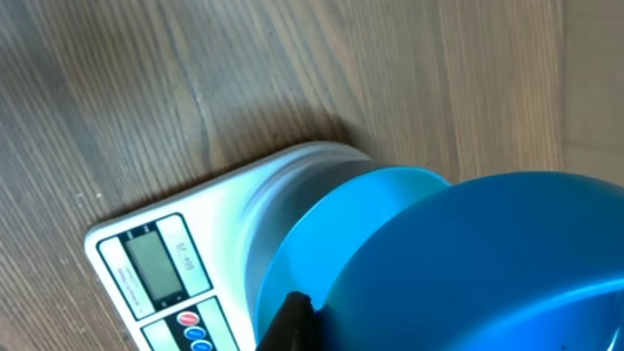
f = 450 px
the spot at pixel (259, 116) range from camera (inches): 12.7
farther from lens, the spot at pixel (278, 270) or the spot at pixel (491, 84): spot at pixel (491, 84)
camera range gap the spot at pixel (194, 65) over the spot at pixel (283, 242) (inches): 1.9
